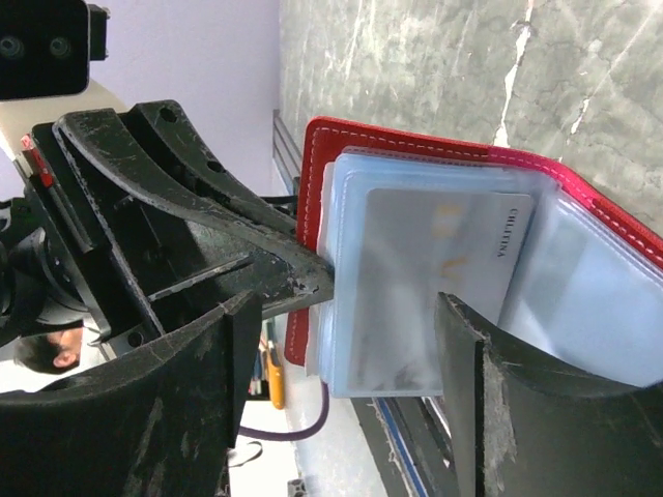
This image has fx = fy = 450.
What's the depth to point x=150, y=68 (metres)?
0.586 metres
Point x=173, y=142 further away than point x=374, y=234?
yes
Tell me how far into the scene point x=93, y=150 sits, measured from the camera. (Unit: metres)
0.174 metres
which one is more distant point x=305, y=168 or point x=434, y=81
point x=434, y=81
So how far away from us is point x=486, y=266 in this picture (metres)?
0.146 metres
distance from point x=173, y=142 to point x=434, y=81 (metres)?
0.122 metres
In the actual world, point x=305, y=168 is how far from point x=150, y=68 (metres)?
0.531 metres
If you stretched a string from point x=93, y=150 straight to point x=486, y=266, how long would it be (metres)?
0.149 metres
